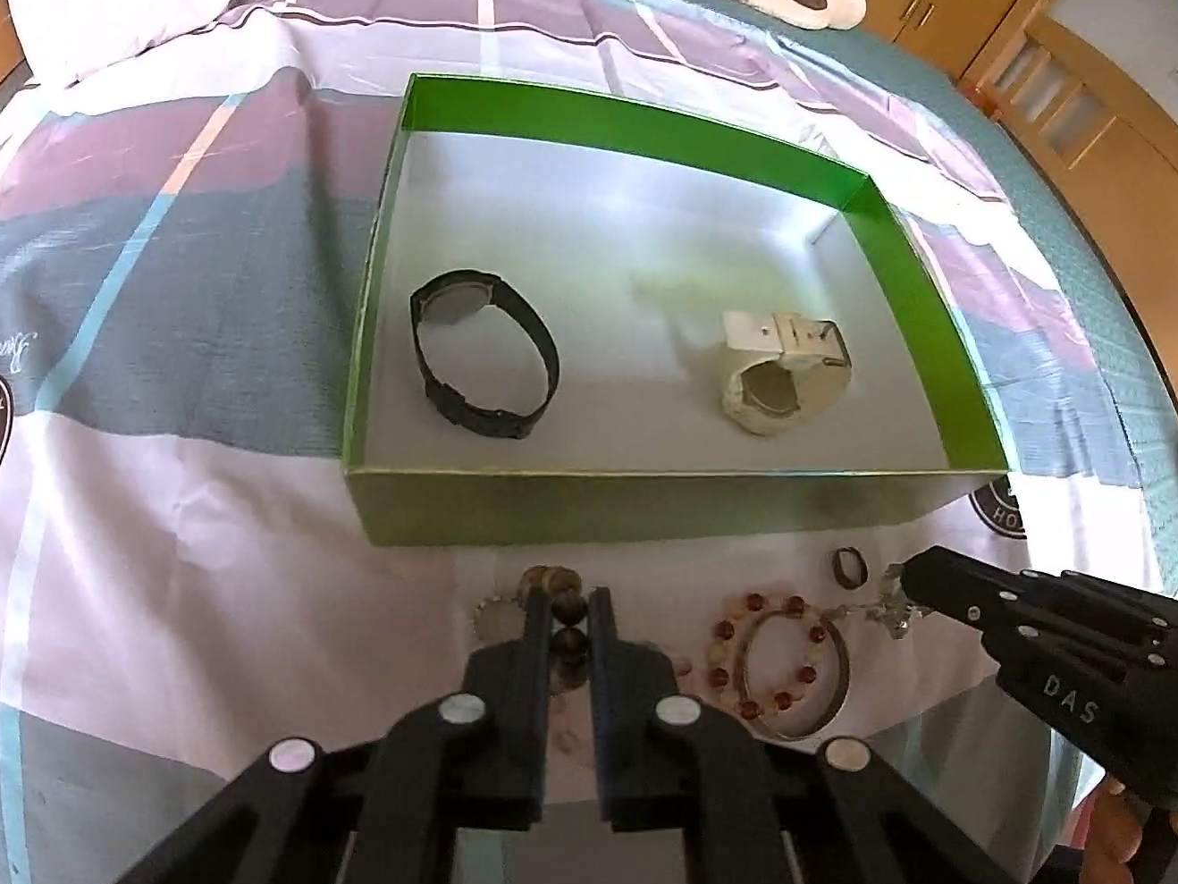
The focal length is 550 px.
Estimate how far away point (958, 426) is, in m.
0.229
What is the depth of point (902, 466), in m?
0.267
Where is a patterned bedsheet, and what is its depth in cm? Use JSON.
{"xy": [164, 592], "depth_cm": 16.2}
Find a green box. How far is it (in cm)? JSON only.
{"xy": [498, 499], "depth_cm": 15.6}
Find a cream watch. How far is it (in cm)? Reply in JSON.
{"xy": [770, 378], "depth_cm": 25.0}
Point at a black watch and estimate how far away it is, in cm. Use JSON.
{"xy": [458, 293], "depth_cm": 21.8}
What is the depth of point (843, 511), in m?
0.214
